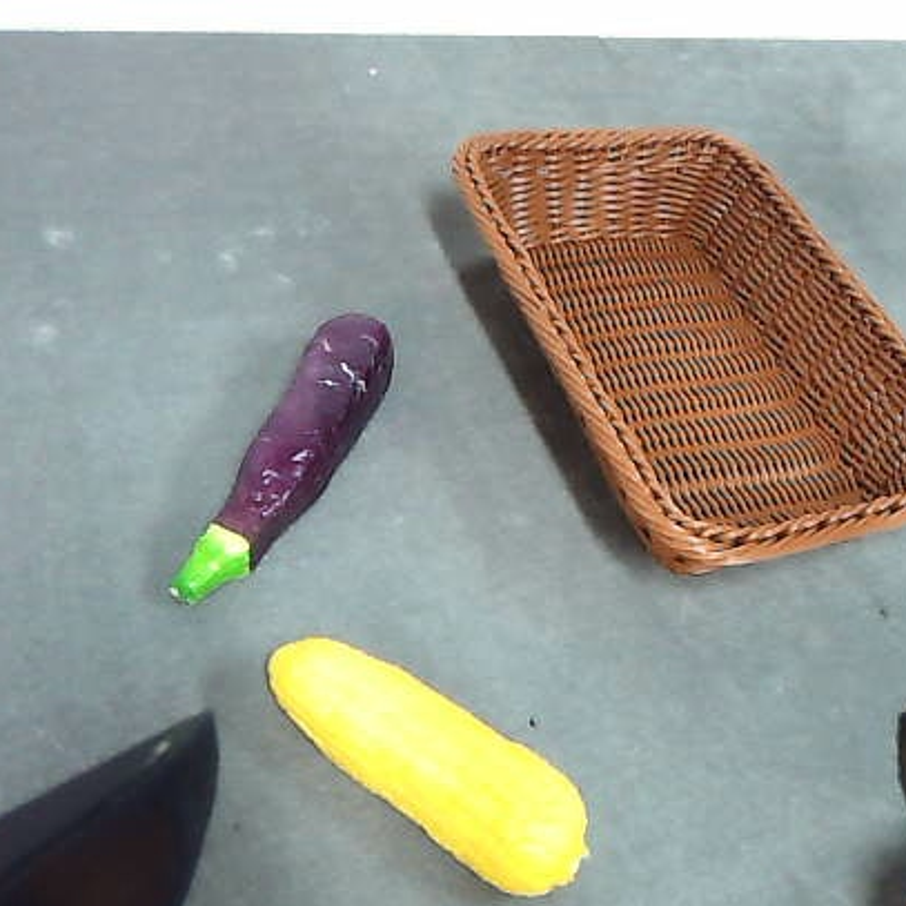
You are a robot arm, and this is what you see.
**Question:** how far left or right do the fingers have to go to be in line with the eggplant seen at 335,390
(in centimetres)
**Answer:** left: 10.1 cm

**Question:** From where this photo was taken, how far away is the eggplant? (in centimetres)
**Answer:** 44.9 cm

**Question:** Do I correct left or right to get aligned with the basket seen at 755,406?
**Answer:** right

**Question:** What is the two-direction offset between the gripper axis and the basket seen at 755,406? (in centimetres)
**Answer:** right: 10.6 cm and down: 5.6 cm

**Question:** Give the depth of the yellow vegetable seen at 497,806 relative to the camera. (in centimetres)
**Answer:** 34.1 cm

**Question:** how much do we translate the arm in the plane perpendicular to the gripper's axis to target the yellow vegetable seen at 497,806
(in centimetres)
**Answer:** left: 2.2 cm and down: 13.4 cm

